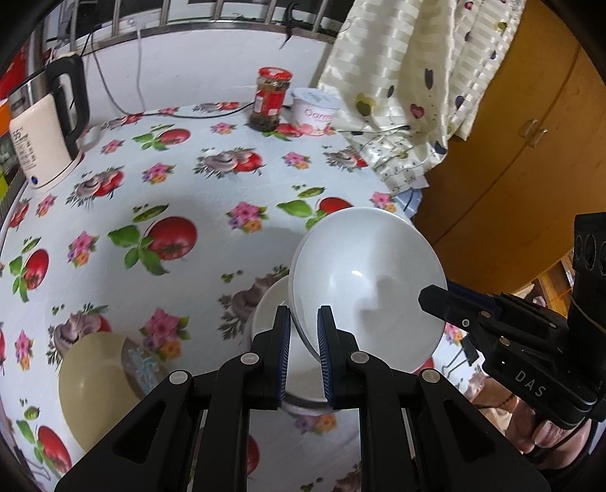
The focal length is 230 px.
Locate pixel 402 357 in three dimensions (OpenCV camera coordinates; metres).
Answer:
(0.068, 0.070, 0.137)

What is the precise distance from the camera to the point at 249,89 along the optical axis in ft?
1.803

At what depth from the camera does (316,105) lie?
40.4cm

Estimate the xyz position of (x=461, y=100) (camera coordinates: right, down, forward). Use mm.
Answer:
(606, -581, 576)

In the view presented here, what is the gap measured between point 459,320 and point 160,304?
27.1cm

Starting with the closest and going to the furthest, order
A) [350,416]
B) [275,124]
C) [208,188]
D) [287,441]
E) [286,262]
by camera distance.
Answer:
[287,441], [350,416], [286,262], [208,188], [275,124]

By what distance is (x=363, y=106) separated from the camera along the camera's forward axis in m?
0.543

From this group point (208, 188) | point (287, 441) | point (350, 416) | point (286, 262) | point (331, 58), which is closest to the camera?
point (287, 441)

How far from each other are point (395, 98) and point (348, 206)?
46.4 cm

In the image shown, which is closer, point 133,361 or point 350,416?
point 133,361

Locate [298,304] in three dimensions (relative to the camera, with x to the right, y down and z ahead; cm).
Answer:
(-0.2, 2.7, 12.2)

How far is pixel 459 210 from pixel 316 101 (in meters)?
0.795

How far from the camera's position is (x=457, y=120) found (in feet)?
2.185

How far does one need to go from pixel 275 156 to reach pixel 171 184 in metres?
0.190

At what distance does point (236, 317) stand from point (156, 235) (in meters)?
0.149

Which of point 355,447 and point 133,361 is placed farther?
point 355,447

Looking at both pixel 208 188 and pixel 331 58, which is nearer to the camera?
pixel 208 188

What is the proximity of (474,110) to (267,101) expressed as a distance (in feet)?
2.785

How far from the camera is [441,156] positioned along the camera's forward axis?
541mm

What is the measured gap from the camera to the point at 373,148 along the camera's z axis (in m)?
0.591

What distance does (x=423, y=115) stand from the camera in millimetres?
552

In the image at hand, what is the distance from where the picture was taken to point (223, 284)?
248 mm

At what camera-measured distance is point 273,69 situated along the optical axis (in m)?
0.339
